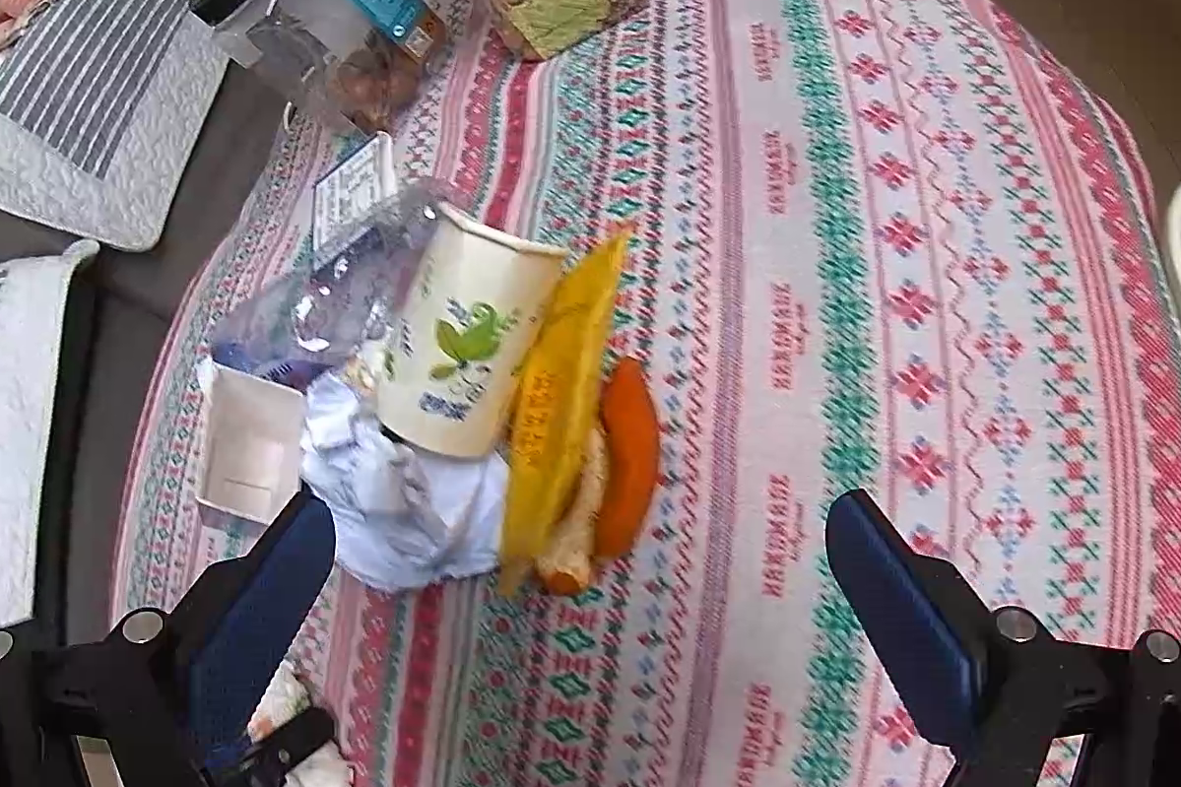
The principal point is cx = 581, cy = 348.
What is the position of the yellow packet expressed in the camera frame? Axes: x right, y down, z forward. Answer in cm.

(-0.8, 1.9, 19.9)

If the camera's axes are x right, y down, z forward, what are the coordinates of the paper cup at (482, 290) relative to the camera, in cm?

(-3.2, -1.3, 18.8)

